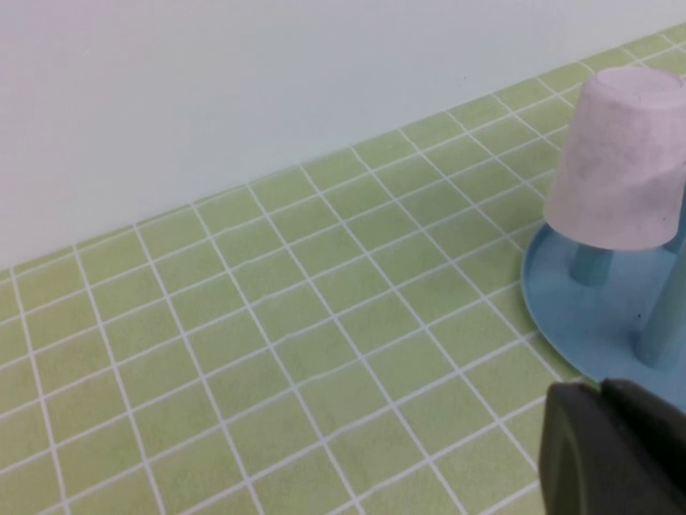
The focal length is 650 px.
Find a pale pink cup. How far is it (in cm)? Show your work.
Pixel: (615, 193)
Opposite edges: (605, 247), (637, 68)
Span in the image = sqrt((637 - 605)^2 + (247 - 68)^2) = 182 px
Actual span: about 11.0 cm
Depth = focal length * actual span / span in the image = 650 * 11.0 / 182 = 39.3 cm
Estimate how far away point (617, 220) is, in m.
0.407
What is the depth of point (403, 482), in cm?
40.2
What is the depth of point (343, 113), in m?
0.633
